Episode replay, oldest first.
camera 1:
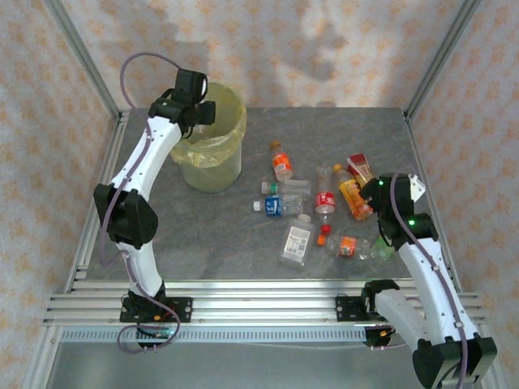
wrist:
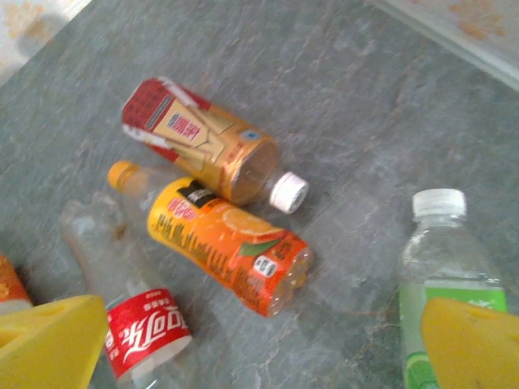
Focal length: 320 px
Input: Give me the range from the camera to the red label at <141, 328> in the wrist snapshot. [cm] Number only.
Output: 23.4
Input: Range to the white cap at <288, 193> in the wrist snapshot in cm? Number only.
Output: 24.2
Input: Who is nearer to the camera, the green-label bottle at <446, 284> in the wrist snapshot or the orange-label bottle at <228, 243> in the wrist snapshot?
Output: green-label bottle
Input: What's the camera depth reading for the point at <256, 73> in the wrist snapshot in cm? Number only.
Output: 33.9
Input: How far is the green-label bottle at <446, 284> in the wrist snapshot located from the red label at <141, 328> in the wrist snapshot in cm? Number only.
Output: 20.9
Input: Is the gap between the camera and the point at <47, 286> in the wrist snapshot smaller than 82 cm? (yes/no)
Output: Yes
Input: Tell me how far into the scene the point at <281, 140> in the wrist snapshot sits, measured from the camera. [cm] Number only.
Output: 30.7
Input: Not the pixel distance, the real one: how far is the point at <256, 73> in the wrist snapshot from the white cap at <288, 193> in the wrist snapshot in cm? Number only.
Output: 16.3
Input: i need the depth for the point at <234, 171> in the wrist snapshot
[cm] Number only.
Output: 24.2
